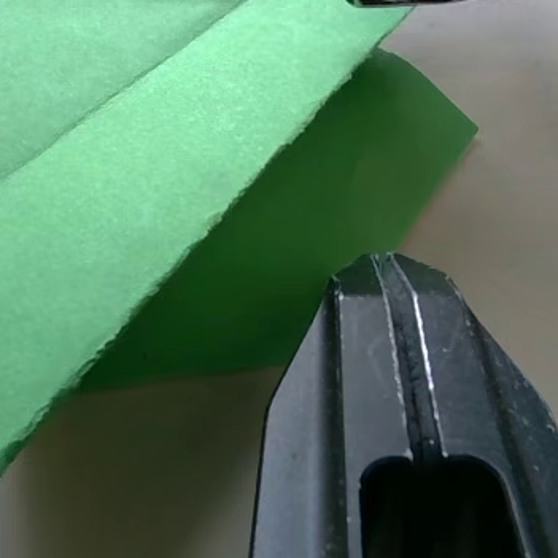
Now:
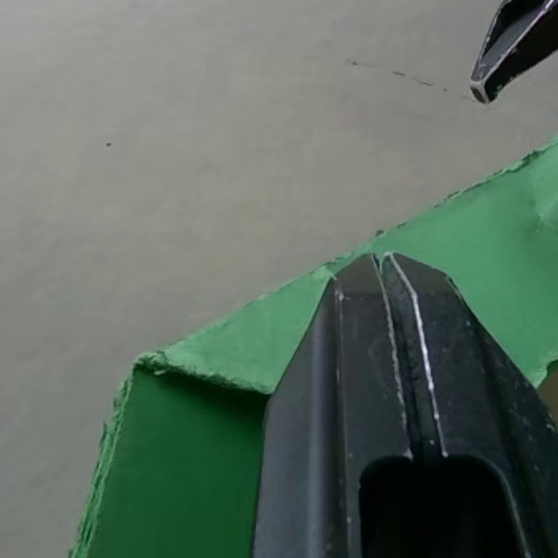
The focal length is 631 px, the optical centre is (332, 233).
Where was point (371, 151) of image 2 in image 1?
hidden
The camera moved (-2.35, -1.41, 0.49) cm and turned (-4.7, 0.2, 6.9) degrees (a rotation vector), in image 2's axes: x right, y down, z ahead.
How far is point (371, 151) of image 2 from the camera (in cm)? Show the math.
Match in image 1: hidden, so can't triangulate
Depth ≈ 14.2 cm
